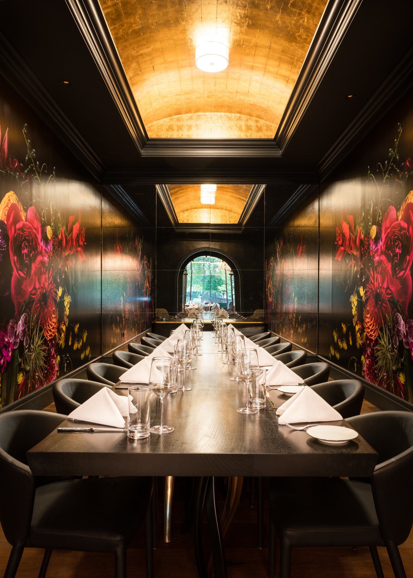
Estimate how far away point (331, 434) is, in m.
1.56
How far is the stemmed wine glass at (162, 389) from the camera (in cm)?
169.7
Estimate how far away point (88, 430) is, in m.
1.62
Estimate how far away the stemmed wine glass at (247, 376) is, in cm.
200.6
